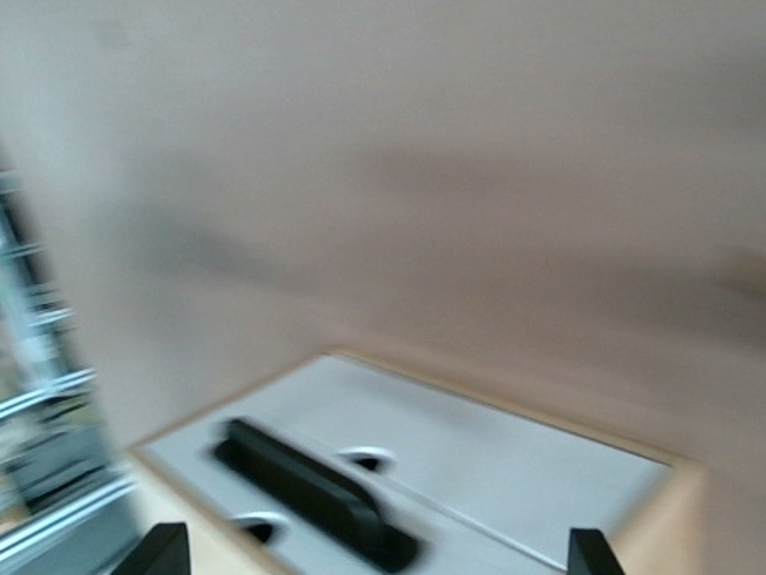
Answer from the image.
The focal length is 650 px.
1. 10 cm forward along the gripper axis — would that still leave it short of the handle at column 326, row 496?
yep
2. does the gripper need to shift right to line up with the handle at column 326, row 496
nope
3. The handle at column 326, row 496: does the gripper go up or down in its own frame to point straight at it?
down
